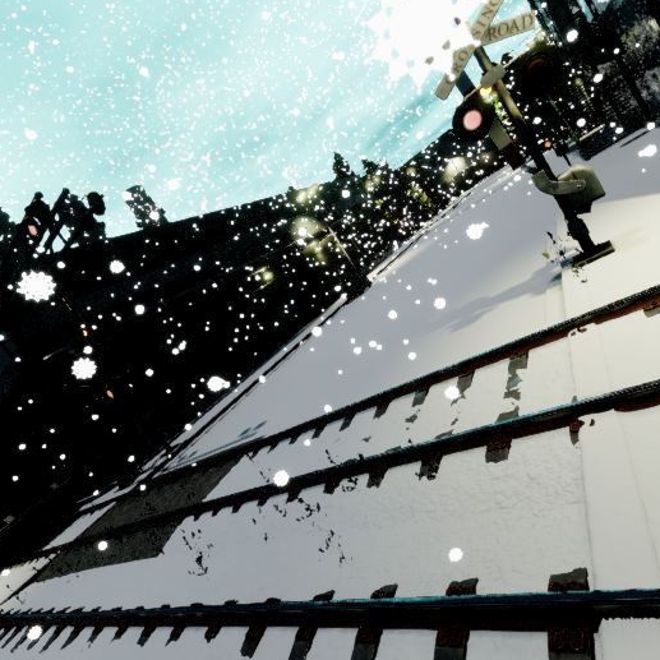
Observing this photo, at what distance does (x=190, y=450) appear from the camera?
16.5 meters

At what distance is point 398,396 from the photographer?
7.54m

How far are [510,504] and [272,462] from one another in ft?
19.8

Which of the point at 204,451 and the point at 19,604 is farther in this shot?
the point at 204,451

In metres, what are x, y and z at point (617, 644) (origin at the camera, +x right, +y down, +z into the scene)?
(1.57, 1.71, 2.22)

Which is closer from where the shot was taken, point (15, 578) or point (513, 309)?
point (513, 309)

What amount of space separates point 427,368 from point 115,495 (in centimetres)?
1377

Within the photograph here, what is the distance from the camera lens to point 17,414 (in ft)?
70.6

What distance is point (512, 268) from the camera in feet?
38.7

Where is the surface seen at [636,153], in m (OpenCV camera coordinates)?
(10.86, -6.23, 14.56)

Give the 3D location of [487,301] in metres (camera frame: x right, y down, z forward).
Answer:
(3.99, -0.71, 10.40)

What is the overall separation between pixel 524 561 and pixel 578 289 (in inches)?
205

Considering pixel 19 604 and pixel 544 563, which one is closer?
pixel 544 563

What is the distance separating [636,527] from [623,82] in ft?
75.5

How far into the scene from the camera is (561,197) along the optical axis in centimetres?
770

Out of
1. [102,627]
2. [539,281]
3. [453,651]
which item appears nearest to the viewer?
[453,651]

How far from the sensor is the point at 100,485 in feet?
68.0

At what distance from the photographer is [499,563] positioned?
3168mm

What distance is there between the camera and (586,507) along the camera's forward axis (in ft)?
10.2

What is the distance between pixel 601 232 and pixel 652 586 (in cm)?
847

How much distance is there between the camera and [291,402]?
43.6 feet

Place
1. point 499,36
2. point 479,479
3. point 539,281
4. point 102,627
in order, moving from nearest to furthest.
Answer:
point 479,479 → point 102,627 → point 499,36 → point 539,281

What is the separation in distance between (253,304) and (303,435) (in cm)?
2149
